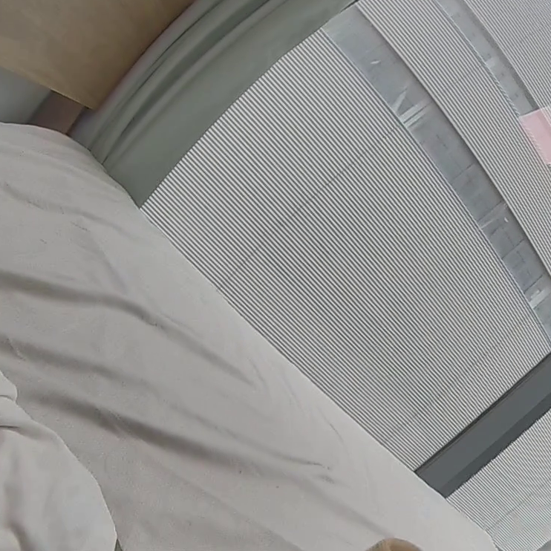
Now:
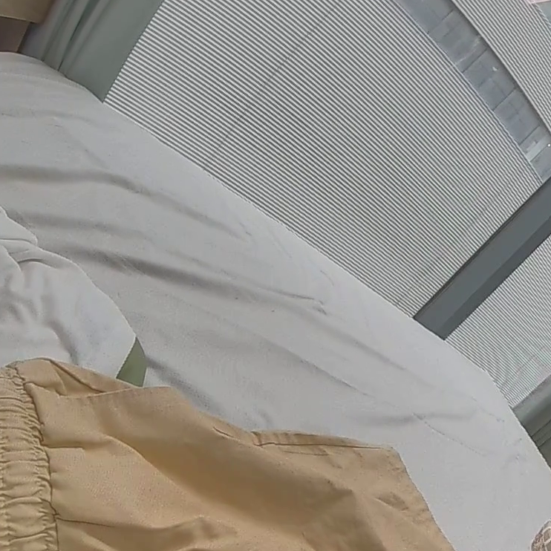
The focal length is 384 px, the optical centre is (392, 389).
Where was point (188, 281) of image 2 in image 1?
[188, 449]
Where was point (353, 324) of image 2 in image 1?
[358, 494]
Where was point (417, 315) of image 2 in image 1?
[421, 469]
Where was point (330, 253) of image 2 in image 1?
[339, 400]
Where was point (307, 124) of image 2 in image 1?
[335, 270]
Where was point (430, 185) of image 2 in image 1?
[446, 343]
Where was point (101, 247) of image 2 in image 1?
[95, 399]
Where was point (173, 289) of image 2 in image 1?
[169, 461]
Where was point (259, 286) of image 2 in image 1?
[265, 452]
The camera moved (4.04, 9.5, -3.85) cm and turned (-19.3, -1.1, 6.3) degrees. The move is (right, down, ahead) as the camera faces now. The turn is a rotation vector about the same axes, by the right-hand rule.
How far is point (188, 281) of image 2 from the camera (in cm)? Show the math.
Match in image 1: (188, 449)
Lens distortion: too large to triangulate
Depth by eye ≈ 45.4 cm
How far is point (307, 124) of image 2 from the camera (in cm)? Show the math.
Match in image 1: (335, 270)
Lens distortion: too large to triangulate
Depth by eye ≈ 96.5 cm
